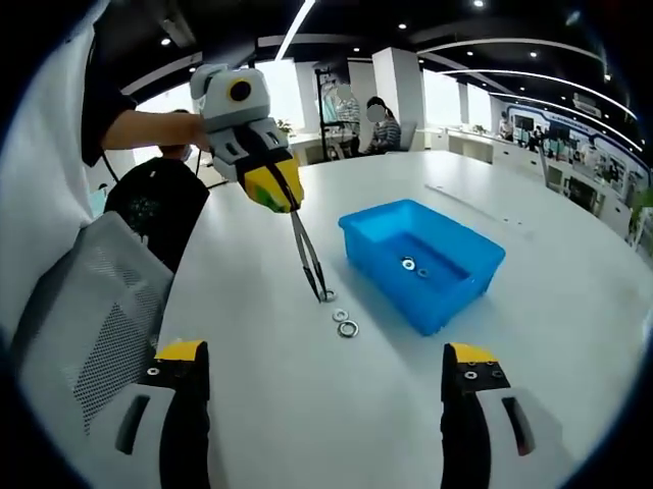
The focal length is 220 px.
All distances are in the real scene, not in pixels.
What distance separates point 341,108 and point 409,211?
6.600 feet

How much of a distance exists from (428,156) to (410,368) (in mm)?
935

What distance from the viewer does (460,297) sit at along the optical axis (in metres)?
0.150

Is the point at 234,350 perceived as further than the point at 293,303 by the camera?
No

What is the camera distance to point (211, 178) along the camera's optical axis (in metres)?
3.635

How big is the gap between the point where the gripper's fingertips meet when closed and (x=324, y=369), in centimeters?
4.8

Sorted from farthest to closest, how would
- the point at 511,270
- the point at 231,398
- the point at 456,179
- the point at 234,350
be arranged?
the point at 456,179
the point at 511,270
the point at 234,350
the point at 231,398

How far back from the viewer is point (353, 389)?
13.8 cm

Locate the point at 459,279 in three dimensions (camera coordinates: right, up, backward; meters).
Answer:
(0.153, -0.036, -0.215)

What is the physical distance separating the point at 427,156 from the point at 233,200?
2.661ft

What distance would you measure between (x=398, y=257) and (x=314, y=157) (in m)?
2.814

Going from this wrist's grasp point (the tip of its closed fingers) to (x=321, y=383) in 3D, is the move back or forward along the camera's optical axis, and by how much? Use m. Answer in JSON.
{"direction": "forward", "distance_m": 0.020}

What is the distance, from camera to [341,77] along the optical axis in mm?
1455

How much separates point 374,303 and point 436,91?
19.069 ft

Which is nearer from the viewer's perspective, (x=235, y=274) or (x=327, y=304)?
(x=327, y=304)

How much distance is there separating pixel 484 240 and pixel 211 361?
30.4 centimetres

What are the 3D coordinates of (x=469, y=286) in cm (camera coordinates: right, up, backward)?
(11.6, -3.1, -14.6)

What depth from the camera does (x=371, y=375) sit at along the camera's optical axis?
0.479 feet

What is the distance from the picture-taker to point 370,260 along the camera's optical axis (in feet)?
0.730

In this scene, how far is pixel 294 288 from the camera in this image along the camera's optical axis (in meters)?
0.242

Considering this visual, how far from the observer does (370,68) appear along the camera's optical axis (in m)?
3.447

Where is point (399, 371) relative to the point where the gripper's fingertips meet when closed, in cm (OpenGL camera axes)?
(5.3, -3.6, -1.9)

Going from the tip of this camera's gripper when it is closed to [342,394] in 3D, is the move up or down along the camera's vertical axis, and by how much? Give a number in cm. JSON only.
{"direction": "down", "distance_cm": 4.8}

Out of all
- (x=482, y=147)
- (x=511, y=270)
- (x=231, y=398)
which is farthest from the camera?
(x=482, y=147)

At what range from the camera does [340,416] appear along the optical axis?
0.394 ft

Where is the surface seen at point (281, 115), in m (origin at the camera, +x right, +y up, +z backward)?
(-0.917, 2.637, -3.605)

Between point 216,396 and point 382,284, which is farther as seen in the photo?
point 382,284
